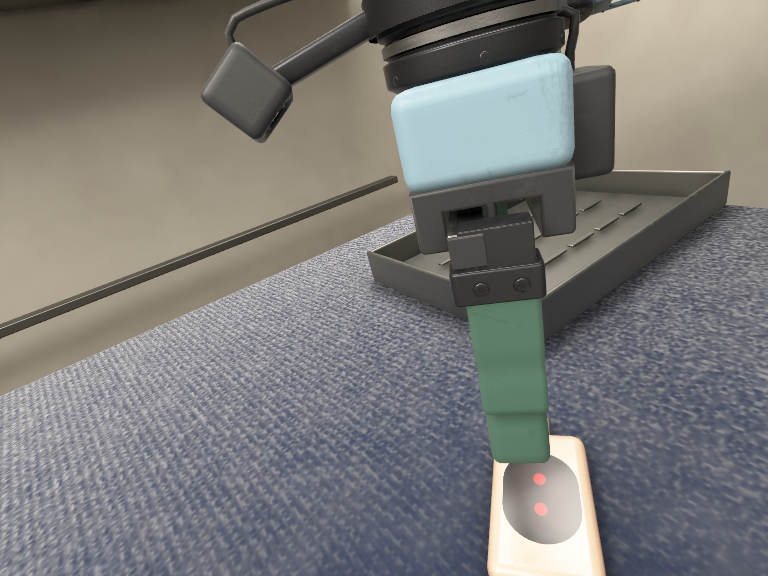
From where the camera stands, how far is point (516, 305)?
0.381 ft

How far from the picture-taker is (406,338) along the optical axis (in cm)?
41.7

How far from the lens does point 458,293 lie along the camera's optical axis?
0.12m

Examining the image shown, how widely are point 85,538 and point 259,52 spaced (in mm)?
1618

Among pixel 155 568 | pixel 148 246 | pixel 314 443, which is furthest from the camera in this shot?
pixel 148 246

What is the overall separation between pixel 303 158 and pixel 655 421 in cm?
163.4

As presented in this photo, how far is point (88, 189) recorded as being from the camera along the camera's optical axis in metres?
1.32

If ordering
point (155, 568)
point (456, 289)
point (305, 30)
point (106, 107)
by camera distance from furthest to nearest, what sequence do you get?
1. point (305, 30)
2. point (106, 107)
3. point (155, 568)
4. point (456, 289)

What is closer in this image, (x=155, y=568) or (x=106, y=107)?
(x=155, y=568)

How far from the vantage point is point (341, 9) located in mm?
1622

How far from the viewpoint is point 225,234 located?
158.7 cm

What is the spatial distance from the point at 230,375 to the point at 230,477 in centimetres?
14.4

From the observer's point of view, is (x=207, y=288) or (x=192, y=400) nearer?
(x=192, y=400)

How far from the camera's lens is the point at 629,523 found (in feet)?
0.70

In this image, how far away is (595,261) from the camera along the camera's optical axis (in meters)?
0.38

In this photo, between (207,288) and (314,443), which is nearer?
(314,443)

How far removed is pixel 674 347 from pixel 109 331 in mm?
1659

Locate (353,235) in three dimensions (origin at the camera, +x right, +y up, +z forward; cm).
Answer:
(-14.4, 24.7, 190.7)

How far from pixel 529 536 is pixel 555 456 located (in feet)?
0.17

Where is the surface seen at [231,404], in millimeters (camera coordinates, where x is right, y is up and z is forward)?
(-146, -111, 387)

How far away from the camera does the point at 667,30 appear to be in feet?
4.64

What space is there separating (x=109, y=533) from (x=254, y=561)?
0.408 feet

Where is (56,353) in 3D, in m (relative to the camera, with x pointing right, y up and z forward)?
(-1.113, -0.223, 1.377)
